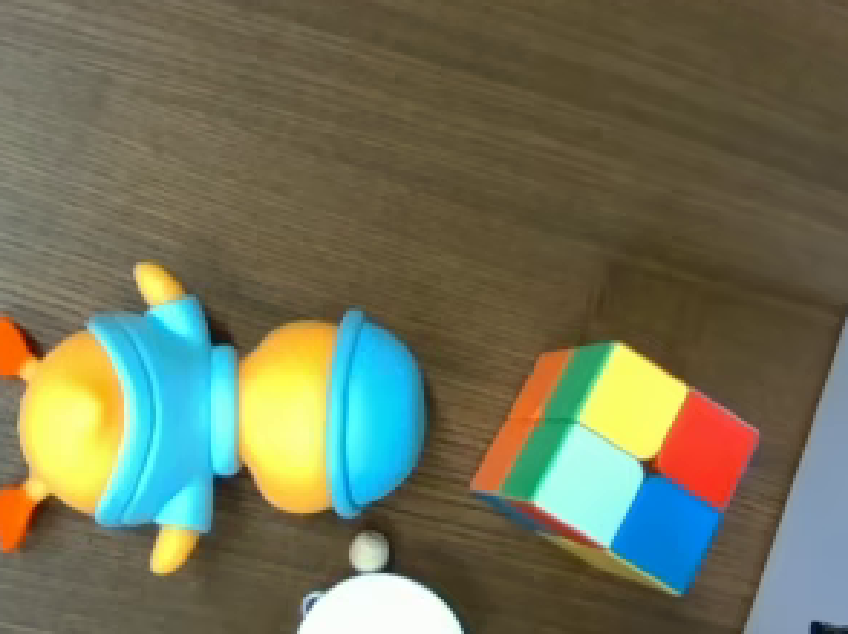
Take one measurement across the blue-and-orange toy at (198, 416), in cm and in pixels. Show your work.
Actual size ~ 9.9 cm
Edges: (19, 427), (422, 403)
Apparent size = sqrt((422 - 19)**2 + (427 - 403)**2) = 404 px
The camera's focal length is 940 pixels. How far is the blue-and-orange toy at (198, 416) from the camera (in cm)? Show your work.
Distance = focal length * actual size / apparent size = 940 * 9.9 / 404 = 23.0 cm
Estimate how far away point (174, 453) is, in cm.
22.8
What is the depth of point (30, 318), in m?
0.27
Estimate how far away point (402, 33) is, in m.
0.29
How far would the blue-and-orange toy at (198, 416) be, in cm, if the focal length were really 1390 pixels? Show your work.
Distance = focal length * actual size / apparent size = 1390 * 9.9 / 404 = 34.1 cm
